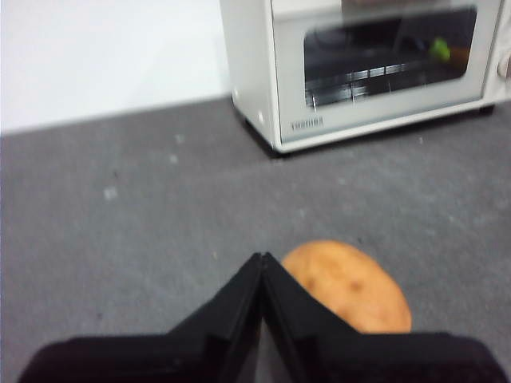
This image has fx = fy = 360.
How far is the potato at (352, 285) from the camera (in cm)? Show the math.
Actual size ≈ 8.3 cm
Edges: (300, 246), (411, 329)
Size in pixels = √((411 - 300)² + (329 - 246)²) = 139 px
Depth = focal length × actual size / size in pixels = 360 × 8.3 / 139 = 21.5 cm
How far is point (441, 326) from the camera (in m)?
0.24
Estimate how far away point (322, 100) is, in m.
0.43
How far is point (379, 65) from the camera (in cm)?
43.1
